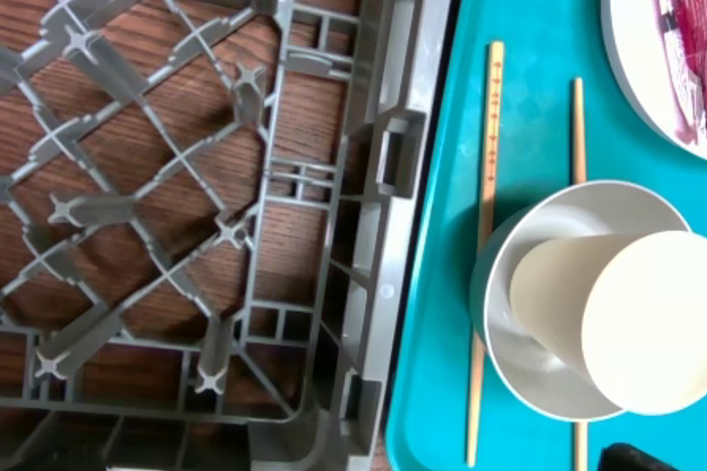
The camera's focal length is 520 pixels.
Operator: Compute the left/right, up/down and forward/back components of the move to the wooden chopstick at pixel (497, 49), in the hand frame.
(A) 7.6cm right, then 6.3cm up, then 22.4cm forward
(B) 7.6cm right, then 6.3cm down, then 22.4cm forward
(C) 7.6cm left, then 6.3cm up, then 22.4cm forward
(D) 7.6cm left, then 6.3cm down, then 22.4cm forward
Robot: (A)
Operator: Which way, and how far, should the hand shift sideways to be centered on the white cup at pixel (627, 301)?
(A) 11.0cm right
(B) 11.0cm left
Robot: (A)
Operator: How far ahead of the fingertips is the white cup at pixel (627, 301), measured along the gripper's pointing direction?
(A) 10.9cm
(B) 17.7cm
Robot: (A)
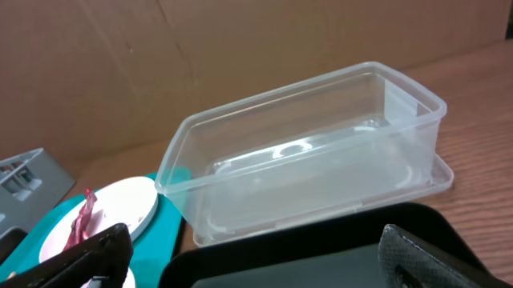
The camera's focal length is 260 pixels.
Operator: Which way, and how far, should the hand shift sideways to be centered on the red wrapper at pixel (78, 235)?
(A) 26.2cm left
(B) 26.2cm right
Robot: (A)
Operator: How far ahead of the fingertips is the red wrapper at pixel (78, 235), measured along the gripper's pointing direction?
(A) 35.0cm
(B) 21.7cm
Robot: (B)
